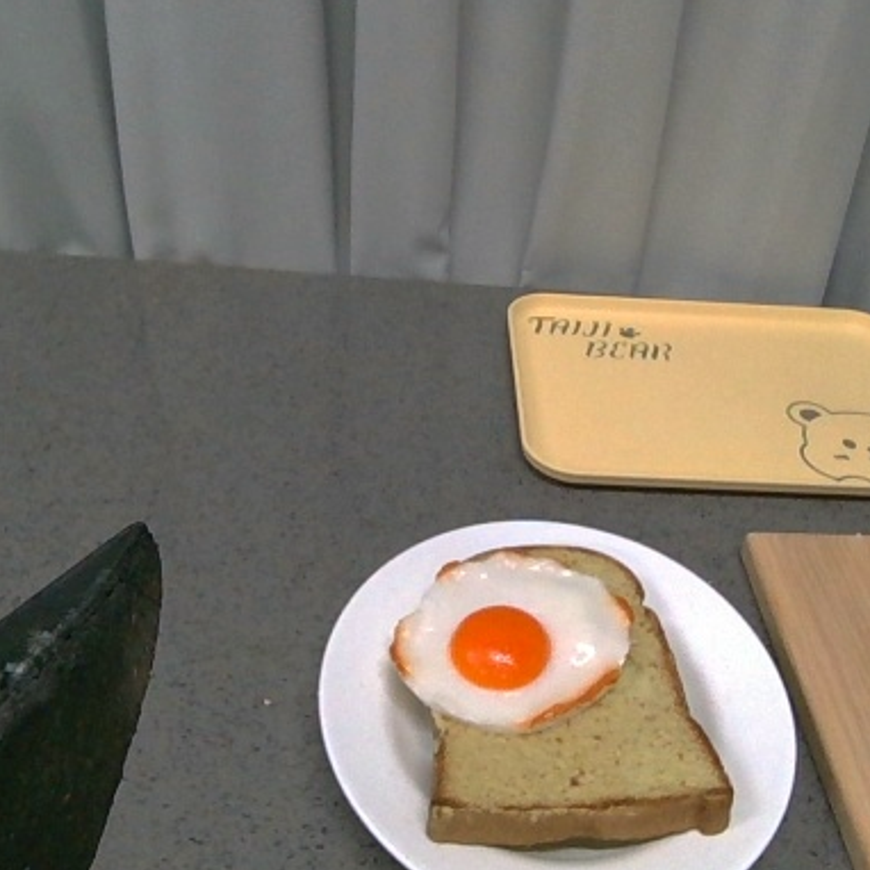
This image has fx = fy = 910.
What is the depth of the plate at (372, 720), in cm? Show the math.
Actual size ≈ 19.5 cm
Edges: (322, 723), (793, 723)
Size in pixels = 793 - 322 = 471 px
Depth = focal length · actual size / size in pixels = 910 · 19.5 / 471 = 37.7 cm
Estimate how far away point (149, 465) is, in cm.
53.9
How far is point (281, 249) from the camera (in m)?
0.751
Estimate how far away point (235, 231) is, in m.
0.743
